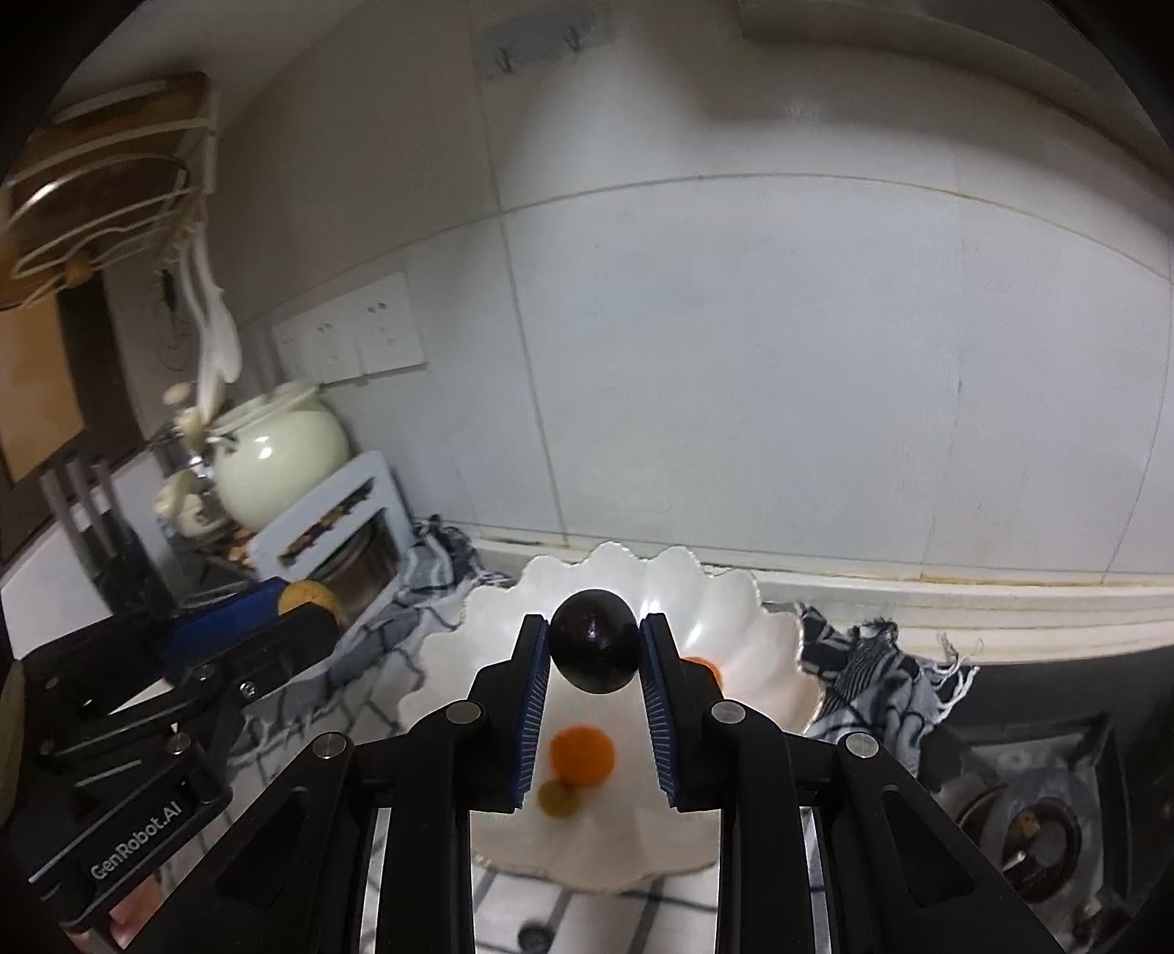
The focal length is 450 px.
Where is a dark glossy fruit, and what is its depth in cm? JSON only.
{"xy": [593, 627], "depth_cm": 11.4}
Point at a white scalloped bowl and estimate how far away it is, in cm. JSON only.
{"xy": [625, 836], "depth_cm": 23.0}
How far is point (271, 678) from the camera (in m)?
0.095
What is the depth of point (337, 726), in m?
0.322
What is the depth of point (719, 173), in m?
0.226
